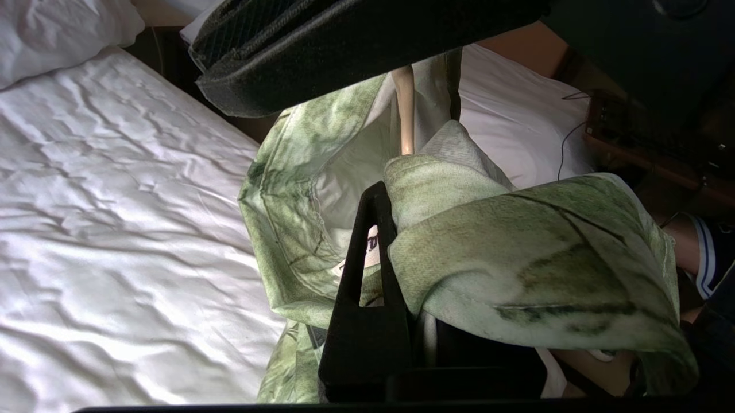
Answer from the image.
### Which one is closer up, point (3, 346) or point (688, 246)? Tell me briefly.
Looks like point (3, 346).

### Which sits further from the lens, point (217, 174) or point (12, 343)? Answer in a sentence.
I'd go with point (217, 174).

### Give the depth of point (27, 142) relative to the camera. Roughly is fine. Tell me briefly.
60 centimetres, roughly.

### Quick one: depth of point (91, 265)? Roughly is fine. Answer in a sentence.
It's 46 centimetres away.

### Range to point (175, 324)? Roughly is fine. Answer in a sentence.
Point (175, 324) sits about 43 centimetres away.

